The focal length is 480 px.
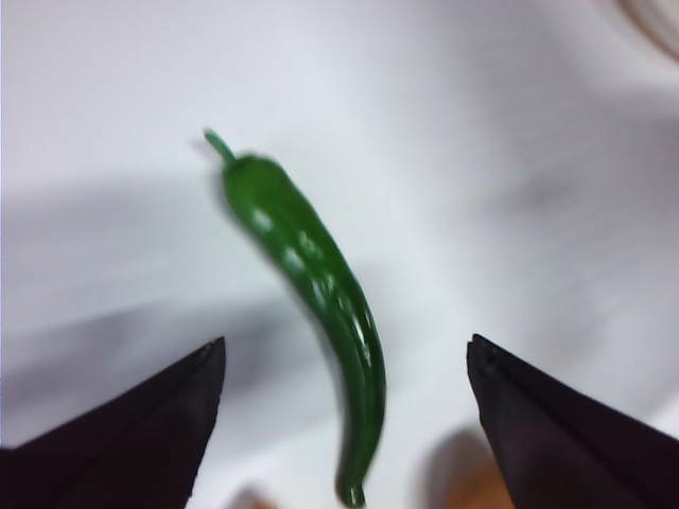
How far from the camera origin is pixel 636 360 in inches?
11.94

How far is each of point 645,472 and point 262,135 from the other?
230 mm

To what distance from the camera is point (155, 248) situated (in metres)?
0.22

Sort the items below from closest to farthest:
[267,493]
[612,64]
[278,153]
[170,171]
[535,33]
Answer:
[267,493] → [170,171] → [278,153] → [535,33] → [612,64]

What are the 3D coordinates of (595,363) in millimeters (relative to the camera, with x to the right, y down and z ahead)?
(149, 65, 291)

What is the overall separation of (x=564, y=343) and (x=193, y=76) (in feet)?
0.84

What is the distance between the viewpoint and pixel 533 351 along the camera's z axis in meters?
0.28

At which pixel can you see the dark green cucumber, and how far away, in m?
[319,287], 0.216 m

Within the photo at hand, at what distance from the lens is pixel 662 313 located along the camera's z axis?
32.0 centimetres

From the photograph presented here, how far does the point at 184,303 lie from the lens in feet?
0.72

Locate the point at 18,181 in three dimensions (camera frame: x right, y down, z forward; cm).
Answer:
(-14.2, -3.2, 20.9)

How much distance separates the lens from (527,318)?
0.28 metres

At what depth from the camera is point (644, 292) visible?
319 millimetres

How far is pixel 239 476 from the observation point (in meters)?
0.21

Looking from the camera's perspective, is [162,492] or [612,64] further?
[612,64]

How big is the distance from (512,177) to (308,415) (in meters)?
0.19

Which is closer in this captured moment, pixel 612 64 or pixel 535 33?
pixel 535 33
